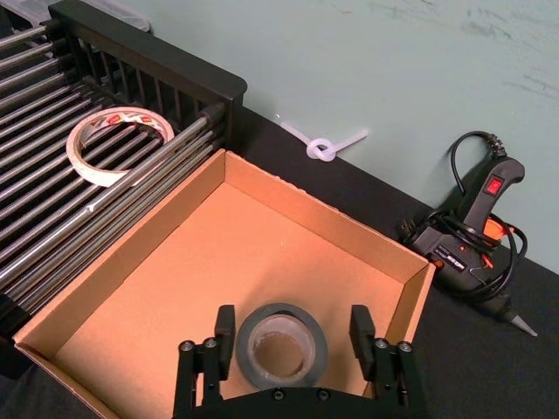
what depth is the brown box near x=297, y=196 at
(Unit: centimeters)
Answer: 29.1
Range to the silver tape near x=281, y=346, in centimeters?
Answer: 24.6
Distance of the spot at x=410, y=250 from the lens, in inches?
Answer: 11.1
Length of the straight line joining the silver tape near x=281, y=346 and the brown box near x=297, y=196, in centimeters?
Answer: 12.0
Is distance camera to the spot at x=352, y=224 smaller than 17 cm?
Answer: no
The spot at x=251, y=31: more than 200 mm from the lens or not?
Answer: yes
